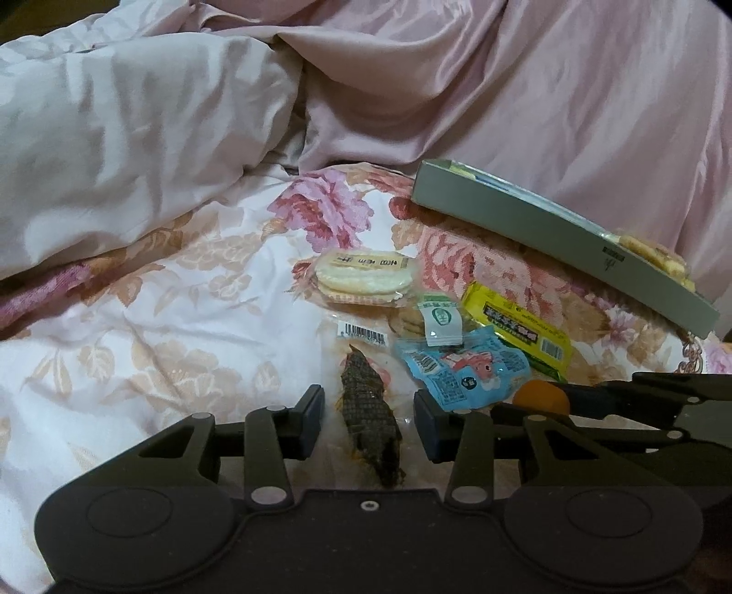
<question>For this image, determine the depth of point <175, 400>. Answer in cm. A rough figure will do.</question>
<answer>about 14 centimeters</answer>
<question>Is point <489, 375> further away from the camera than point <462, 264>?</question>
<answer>no</answer>
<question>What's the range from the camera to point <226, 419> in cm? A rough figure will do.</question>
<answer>about 14 centimeters</answer>
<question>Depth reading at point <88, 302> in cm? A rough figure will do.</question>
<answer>about 17 centimeters</answer>
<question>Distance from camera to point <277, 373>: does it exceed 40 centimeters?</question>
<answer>no</answer>
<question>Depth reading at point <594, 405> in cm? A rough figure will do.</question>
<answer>about 16 centimeters</answer>
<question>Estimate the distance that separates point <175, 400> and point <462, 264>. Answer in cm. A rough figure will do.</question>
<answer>about 25 centimeters</answer>
